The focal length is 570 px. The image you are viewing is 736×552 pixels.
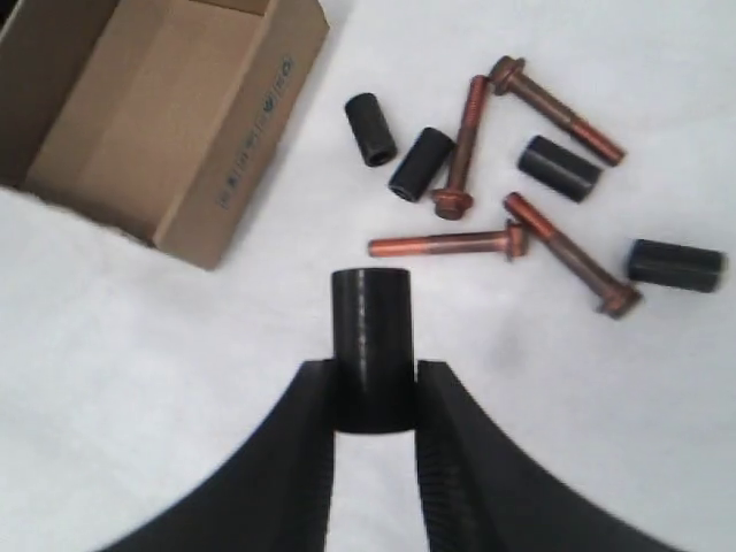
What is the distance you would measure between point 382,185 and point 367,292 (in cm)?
17.2

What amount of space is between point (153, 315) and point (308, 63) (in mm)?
156

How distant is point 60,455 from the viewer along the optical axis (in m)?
0.295

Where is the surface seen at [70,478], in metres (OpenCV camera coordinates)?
(-0.151, 0.115, 0.291)

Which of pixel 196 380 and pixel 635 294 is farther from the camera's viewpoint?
pixel 196 380

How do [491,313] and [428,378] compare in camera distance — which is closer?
[428,378]

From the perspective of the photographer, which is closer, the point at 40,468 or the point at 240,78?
the point at 240,78

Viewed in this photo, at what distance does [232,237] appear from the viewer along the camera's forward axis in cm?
29.4

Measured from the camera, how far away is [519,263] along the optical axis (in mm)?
258

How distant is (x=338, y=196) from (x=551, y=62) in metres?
0.121

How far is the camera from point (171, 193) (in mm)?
312

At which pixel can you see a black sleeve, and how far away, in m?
(373,344), 0.114 m

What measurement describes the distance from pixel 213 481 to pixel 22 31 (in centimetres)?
31.3

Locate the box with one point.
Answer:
[150,127]

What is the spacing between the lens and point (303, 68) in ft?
0.975

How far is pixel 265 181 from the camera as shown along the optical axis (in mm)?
300

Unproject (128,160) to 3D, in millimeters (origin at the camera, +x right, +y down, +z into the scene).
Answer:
(-137, -52, 325)

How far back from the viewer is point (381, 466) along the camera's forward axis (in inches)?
10.04

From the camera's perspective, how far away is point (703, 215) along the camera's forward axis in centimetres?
24.2
